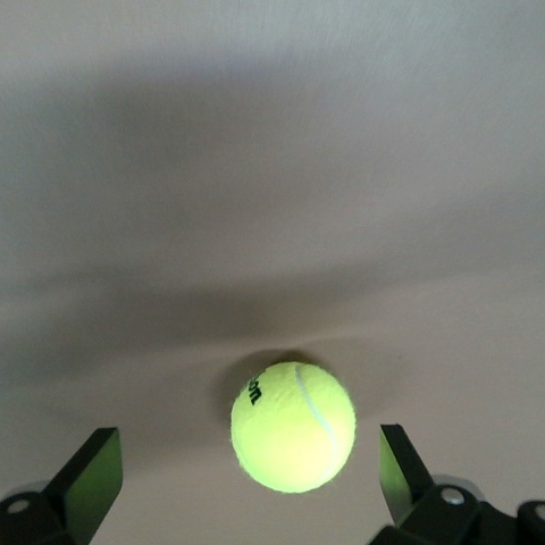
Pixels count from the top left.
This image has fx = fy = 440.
> Would the tennis ball make it through a 2 inches-wide passage? Return a boolean.
false
